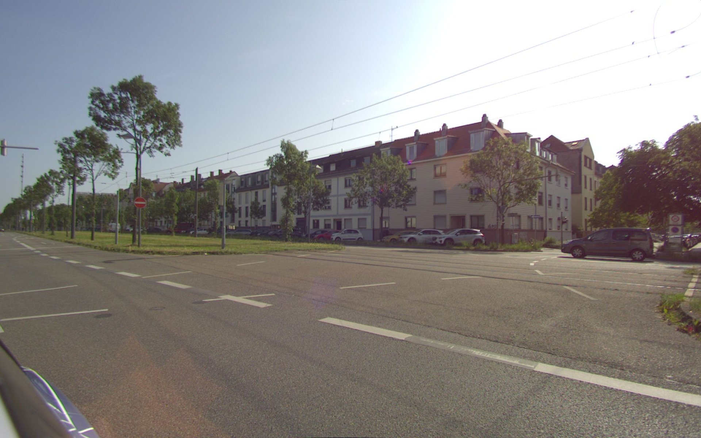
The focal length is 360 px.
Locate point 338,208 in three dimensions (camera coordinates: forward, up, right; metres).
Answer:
(55.49, 1.29, -0.96)

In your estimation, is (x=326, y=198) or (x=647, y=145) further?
(x=326, y=198)

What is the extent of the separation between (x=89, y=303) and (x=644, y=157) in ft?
129

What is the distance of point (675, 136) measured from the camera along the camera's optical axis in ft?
96.9

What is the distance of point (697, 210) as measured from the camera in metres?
28.8

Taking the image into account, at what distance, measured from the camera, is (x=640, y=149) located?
1244 inches

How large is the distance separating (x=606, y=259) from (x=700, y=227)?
14636 mm

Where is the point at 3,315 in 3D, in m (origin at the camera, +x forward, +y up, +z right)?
(7.44, -1.94, -6.97)

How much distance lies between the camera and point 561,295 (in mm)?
8072

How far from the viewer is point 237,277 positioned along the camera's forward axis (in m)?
12.6

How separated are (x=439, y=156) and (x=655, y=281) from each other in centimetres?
3449

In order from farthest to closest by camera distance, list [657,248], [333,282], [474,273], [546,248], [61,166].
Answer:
[546,248]
[61,166]
[657,248]
[474,273]
[333,282]

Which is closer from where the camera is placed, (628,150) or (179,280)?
(179,280)

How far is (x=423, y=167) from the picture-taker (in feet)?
147

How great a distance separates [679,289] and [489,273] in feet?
16.5

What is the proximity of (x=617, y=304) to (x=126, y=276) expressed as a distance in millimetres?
14967

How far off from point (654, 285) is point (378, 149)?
4806cm

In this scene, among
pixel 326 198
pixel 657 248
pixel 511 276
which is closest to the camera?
pixel 511 276

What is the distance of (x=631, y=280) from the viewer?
10.6 m

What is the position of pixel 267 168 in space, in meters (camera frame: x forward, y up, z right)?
(29.34, 3.82, -6.29)

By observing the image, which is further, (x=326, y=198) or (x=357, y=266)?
(x=326, y=198)

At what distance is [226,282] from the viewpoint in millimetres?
11306

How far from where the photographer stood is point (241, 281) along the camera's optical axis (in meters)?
11.8
